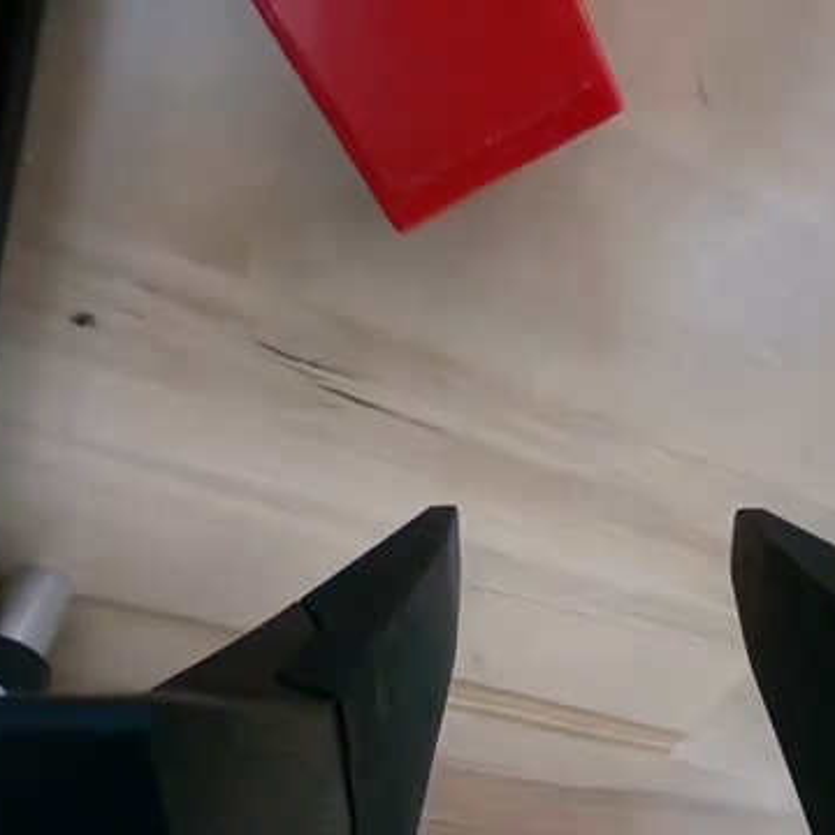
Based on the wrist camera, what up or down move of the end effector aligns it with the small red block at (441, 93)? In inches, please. 2.5 inches up
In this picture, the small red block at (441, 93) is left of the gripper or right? Left
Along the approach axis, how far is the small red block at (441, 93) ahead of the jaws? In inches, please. 0.3 inches
